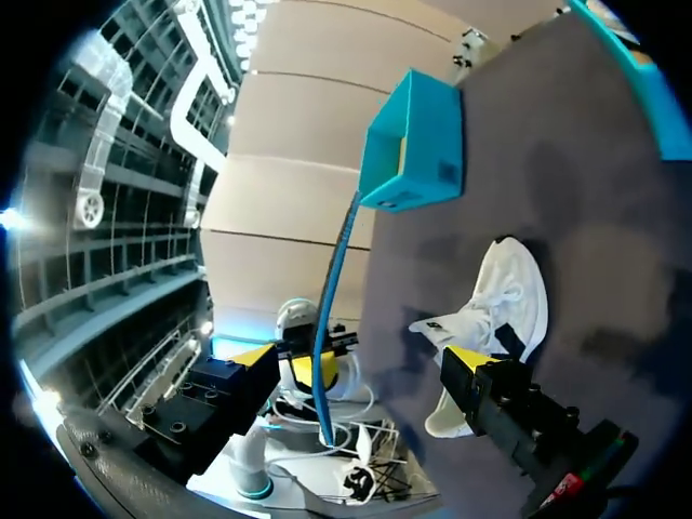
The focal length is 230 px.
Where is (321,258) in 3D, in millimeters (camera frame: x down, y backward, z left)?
(-56, -1734, 302)

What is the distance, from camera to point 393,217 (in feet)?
2.57

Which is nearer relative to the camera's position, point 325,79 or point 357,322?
point 325,79

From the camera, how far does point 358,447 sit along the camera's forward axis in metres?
1.66

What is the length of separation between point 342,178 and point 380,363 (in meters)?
1.56

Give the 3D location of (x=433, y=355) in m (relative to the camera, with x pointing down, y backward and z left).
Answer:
(0.197, -0.459, -0.159)

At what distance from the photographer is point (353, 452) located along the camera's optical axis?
1.73m

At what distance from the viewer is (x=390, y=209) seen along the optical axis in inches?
27.90

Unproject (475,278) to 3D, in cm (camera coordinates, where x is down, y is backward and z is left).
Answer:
(2.2, -37.2, -20.5)

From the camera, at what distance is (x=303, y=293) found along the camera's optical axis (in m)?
1.86

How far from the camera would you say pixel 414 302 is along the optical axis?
1.897ft

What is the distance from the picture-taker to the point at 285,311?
1.260 ft

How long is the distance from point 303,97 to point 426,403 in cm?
210.4

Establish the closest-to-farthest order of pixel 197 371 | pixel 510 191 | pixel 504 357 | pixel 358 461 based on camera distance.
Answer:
pixel 197 371 → pixel 504 357 → pixel 510 191 → pixel 358 461

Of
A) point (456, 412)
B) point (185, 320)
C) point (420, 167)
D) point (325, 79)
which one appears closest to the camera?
point (456, 412)

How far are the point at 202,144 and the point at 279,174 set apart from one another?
15.254ft

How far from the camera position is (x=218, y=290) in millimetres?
1709

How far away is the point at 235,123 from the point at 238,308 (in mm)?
1667

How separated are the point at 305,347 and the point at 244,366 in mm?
208

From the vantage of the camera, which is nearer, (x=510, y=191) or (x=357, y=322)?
(x=510, y=191)

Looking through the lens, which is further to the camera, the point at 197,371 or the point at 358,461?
the point at 358,461

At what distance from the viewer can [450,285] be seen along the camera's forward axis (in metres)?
0.44

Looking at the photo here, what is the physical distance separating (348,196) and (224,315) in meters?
1.57
